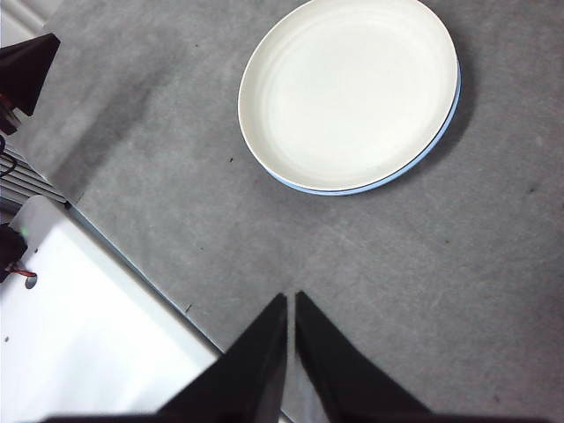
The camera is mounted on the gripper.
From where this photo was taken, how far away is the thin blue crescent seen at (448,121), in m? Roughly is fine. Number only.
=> 0.32
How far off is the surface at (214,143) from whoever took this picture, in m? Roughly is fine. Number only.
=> 0.44
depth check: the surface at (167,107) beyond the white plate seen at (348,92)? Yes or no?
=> yes
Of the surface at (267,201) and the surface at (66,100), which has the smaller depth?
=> surface at (267,201)
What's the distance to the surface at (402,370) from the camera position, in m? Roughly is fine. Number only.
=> 0.30
